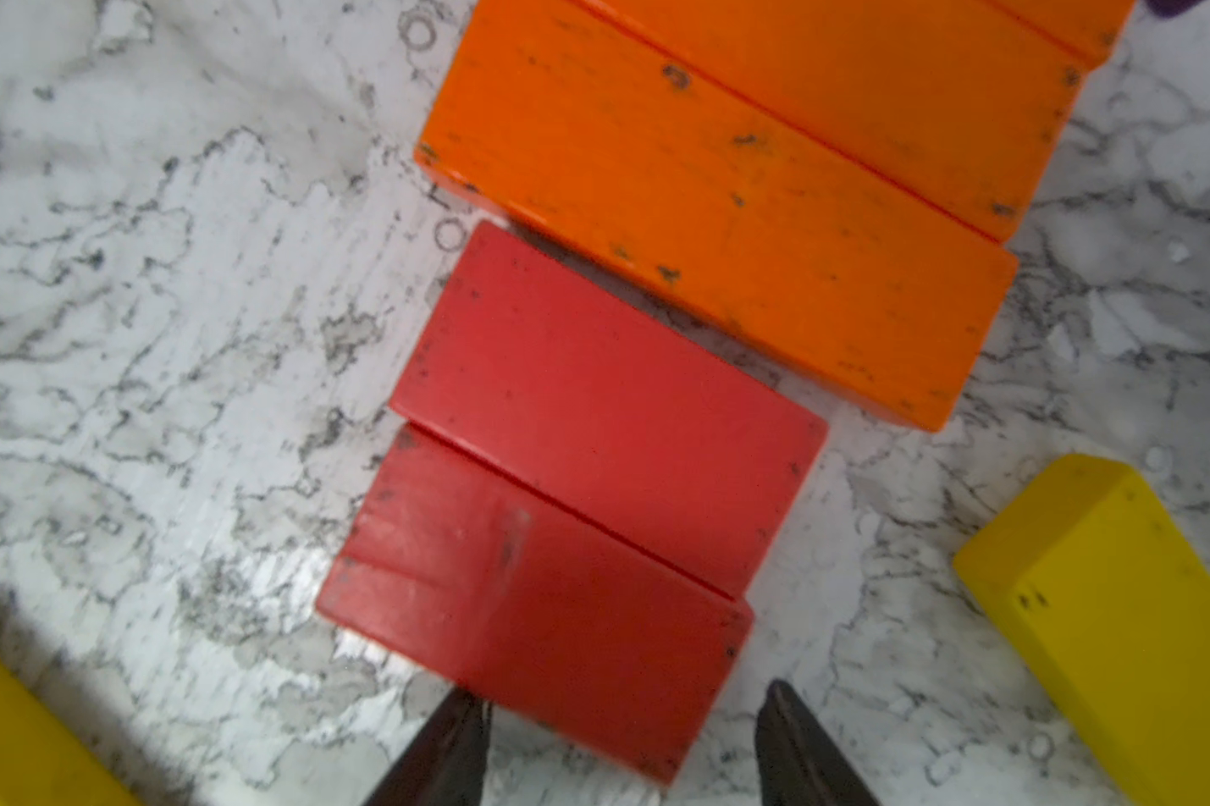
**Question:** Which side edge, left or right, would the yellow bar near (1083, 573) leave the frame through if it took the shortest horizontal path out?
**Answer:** Right.

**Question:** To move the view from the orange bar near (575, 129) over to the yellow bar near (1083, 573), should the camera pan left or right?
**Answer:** Right.

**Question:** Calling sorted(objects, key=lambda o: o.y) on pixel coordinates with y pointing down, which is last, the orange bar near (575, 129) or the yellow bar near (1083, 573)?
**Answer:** The yellow bar.

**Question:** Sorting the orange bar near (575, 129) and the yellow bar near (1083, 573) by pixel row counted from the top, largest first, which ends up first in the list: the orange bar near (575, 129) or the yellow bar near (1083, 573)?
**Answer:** The yellow bar.

